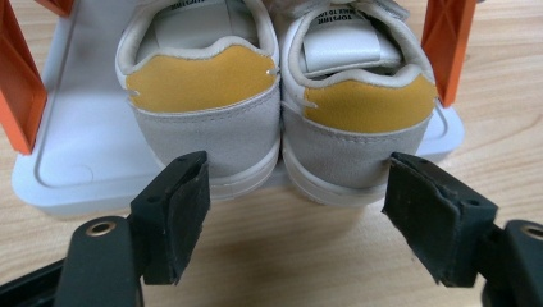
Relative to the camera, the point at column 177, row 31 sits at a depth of 0.09 m.
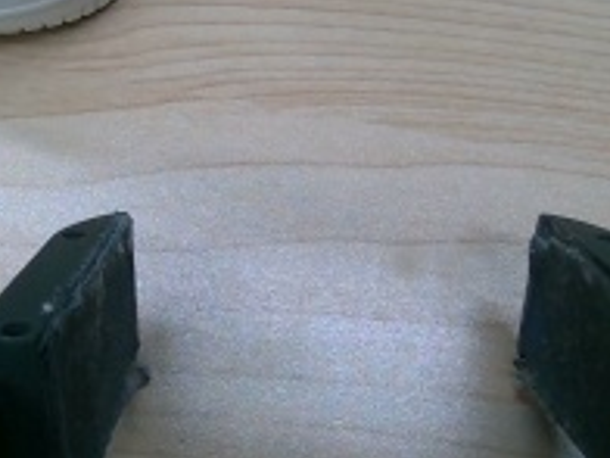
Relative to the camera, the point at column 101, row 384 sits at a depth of 0.08 m.
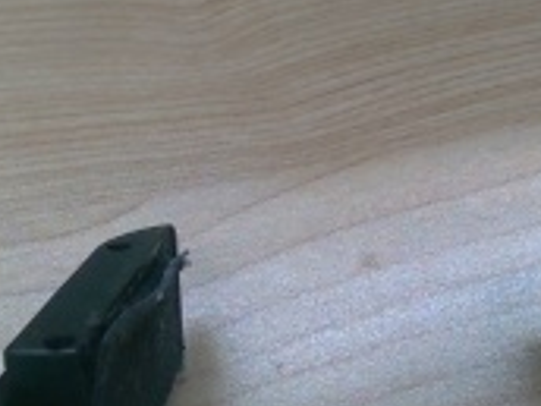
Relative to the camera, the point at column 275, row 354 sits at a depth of 0.11 m.
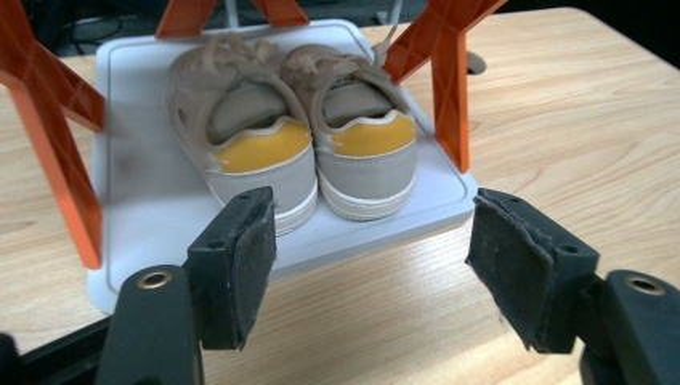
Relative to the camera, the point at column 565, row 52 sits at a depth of 0.40 m.
